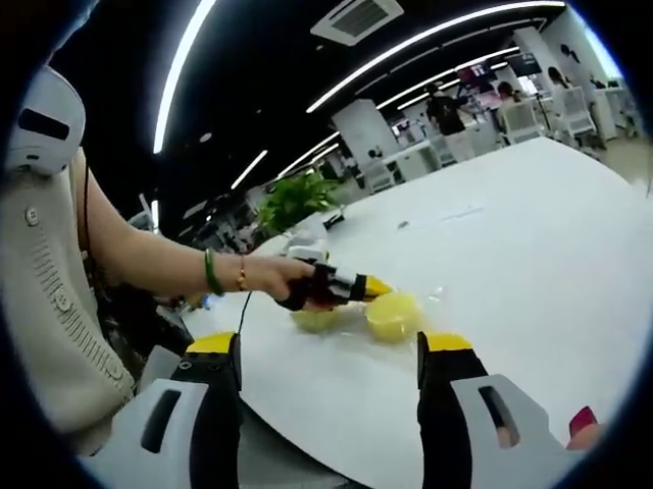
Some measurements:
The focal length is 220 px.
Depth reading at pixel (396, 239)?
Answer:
Estimated at 0.57 m.
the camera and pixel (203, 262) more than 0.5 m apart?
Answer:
No.
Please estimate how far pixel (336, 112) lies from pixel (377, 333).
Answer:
Close to 5.76 m.
